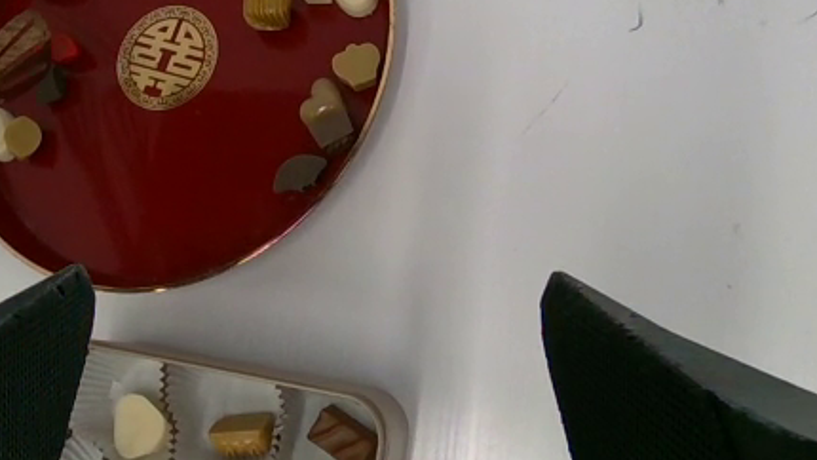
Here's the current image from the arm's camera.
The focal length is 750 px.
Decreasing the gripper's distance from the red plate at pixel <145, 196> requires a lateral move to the left.
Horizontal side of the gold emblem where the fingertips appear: right
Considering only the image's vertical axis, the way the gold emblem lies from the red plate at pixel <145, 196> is up.
